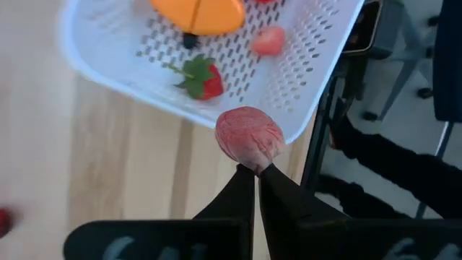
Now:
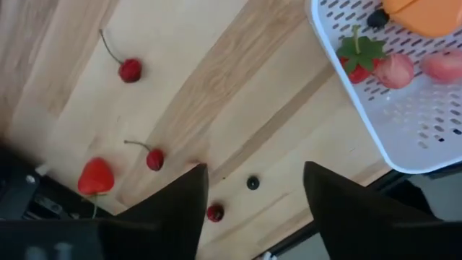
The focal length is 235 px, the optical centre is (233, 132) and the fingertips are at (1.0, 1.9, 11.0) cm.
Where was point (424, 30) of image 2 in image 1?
[228, 27]
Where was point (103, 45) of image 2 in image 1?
out of view
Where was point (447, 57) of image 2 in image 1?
[262, 35]
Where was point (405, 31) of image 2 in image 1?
[220, 35]
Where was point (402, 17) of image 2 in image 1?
[201, 28]
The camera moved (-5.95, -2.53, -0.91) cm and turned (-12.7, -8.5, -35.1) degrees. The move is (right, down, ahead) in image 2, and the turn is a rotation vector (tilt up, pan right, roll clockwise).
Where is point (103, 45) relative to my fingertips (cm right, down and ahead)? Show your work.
Same point in image 1: out of view, so can't triangulate
Depth by eye ≈ 22.3 cm
Right of the camera ≈ -12.4 cm
Down from the camera ≈ -8.4 cm
Offset = (right, down, depth) - fingertips = (-12.4, -8.4, 22.3) - (1.0, 1.9, 11.0) = (-13.4, -10.3, 11.3) cm
Between the fingers? no
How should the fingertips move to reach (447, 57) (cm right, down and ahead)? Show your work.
Same point in image 1: (262, 35)
Lens distortion: small
With the camera's turn undone = (262, 35) rotated by (12.7, 8.5, 35.1) degrees = (379, 17)
Parallax in x = 379 - 447 = -68 px
Pixels from centre = 379 - 233 = 146 px
Depth = (focal length × move right - pixels from centre × move ahead) / parallax = (235 × (-5.95) - 146 × (-0.91)) / (-68) = (-1398.25 - (-132.86)) / (-68) = -1265.39 / (-68) = 18.6 cm
Right of the camera ≈ 17.2 cm
Down from the camera ≈ -6.1 cm
Offset = (right, down, depth) - fingertips = (17.2, -6.1, 18.6) - (1.0, 1.9, 11.0) = (16.2, -8.0, 7.6) cm
Between the fingers? no
